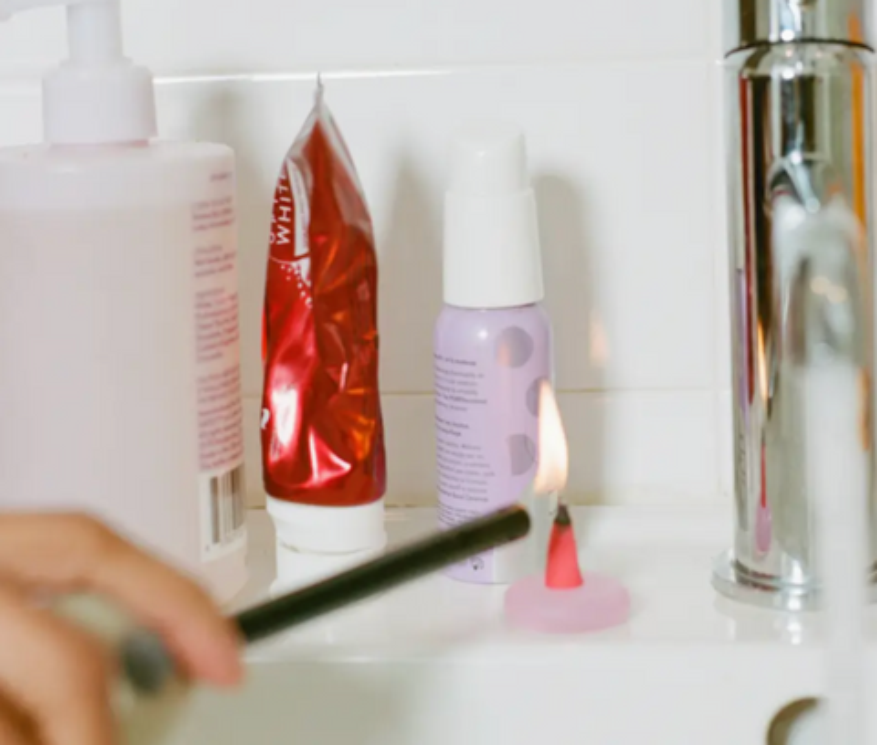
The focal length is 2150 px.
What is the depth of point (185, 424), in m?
0.565
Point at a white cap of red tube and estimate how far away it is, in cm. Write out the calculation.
Location: (324, 539)
Edges: (278, 552), (382, 523)
Span in pixels = sqrt((382 - 278)^2 + (552 - 523)^2) = 108 px
True span ≈ 2.9 cm
Distance from the camera = focal length * true span / span in pixels = 2150 * 2.9 / 108 = 57.7 cm
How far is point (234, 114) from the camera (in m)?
0.636
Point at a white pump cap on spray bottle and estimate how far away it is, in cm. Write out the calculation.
Location: (490, 221)
Edges: (486, 123), (494, 307)
Span in pixels = sqrt((494 - 486)^2 + (307 - 123)^2) = 184 px
True span ≈ 4.9 cm
Distance from the camera = focal length * true span / span in pixels = 2150 * 4.9 / 184 = 57.3 cm
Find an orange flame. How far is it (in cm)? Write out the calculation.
Location: (550, 444)
Edges: (547, 382), (552, 490)
Span in pixels = sqrt((552 - 547)^2 + (490 - 382)^2) = 108 px
True span ≈ 2.8 cm
Distance from the camera = focal length * true span / span in pixels = 2150 * 2.8 / 108 = 55.7 cm
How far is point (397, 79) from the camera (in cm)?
63.0
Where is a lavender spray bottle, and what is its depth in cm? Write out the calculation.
Location: (488, 340)
Edges: (485, 581), (492, 125)
Span in pixels = sqrt((492 - 485)^2 + (581 - 125)^2) = 456 px
True span ≈ 12.3 cm
Distance from the camera = focal length * true span / span in pixels = 2150 * 12.3 / 456 = 58.0 cm
